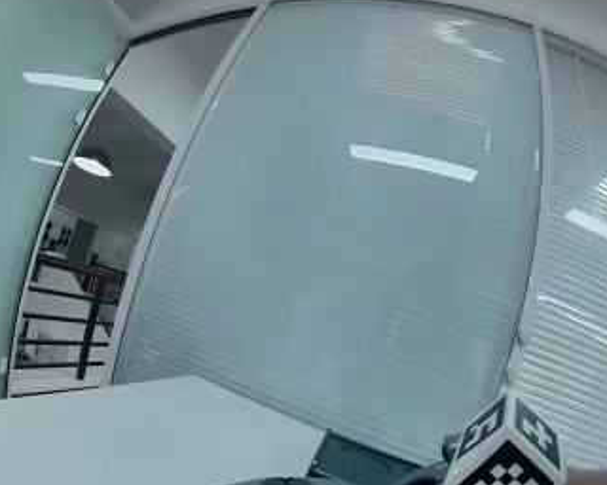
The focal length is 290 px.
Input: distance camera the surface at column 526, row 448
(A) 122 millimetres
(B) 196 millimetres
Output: A
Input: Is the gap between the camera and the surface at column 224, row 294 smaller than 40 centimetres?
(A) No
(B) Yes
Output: A
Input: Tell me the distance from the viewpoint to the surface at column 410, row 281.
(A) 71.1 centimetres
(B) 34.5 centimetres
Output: A
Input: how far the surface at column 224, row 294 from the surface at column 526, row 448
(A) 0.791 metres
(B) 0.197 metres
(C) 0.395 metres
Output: A
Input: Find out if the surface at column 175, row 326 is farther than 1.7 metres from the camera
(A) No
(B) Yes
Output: A
